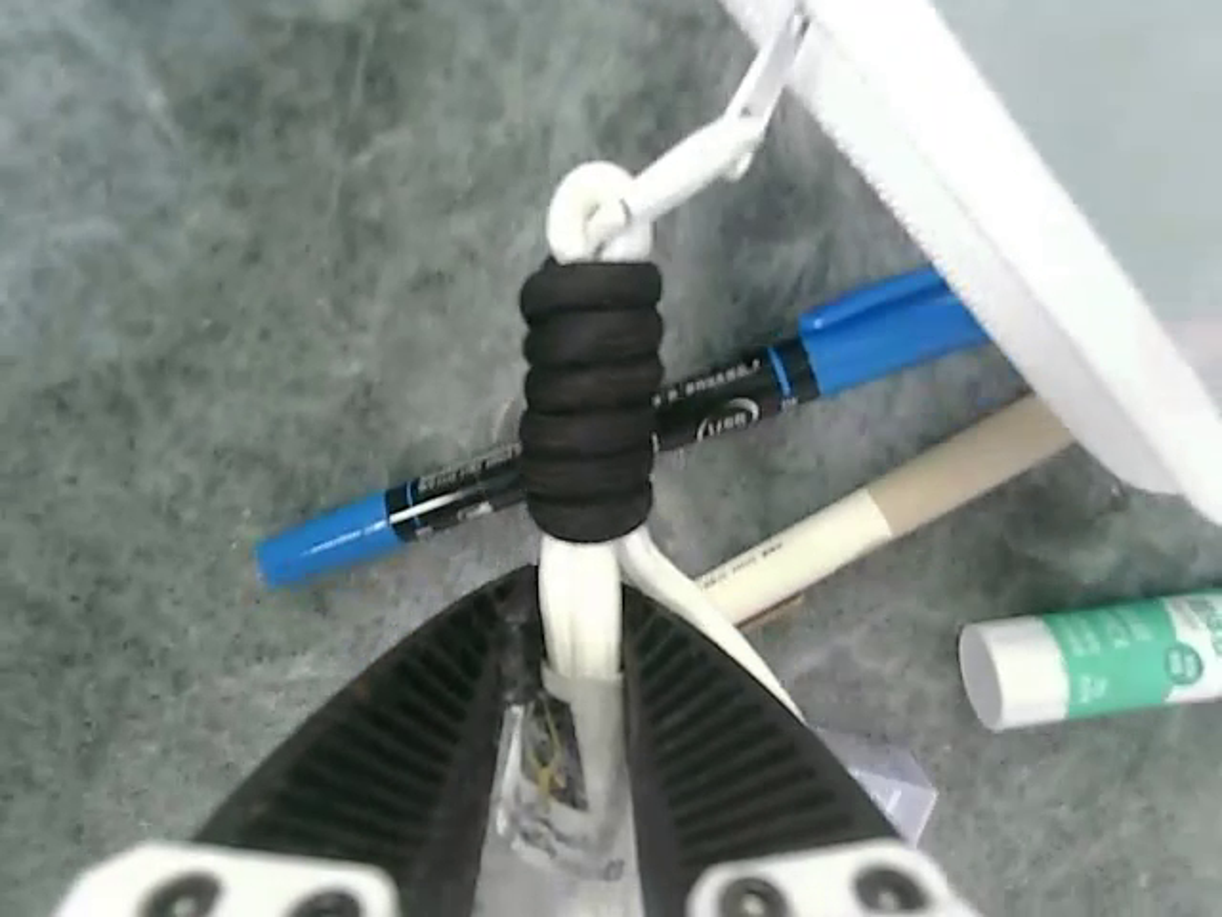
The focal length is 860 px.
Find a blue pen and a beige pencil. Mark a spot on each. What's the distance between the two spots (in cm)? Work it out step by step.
Blue pen: at (455, 493), depth ≈ 14.9 cm
Beige pencil: at (898, 505), depth ≈ 15.2 cm
Gap in the image plane ≈ 7.8 cm
Depth gap = 15.2 - 14.9 = 0.3 cm
Distance = √(gap in the image plane² + depth gap²) = √(7.8² + 0.3²) = 7.8 cm
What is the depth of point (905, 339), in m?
0.14
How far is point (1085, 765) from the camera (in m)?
0.18
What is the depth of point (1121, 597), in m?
0.17
